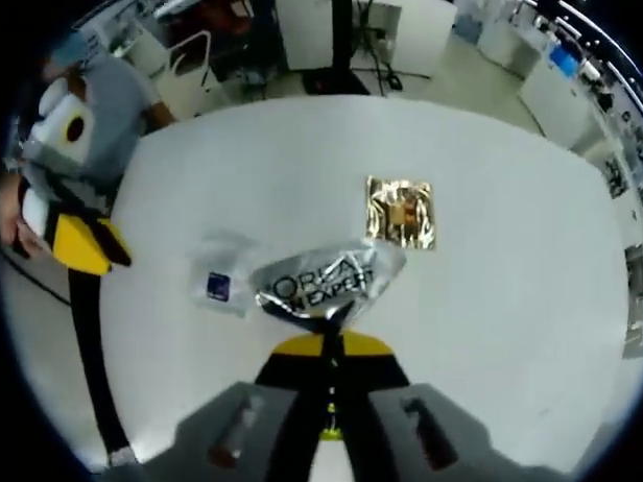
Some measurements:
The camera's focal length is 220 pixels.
Of the point at (x=184, y=387) and the point at (x=189, y=78), the shallower in depth is the point at (x=184, y=387).
Of the point at (x=394, y=291) and the point at (x=301, y=115), the more remote from the camera is the point at (x=301, y=115).
Measured from the camera, the point at (x=257, y=78) is 123.3 centimeters away.
Relative to the camera, the point at (x=234, y=367) sits at a depth of 15.0 centimeters.
The picture puts the point at (x=219, y=152) at a depth of 21.3 centimeters.
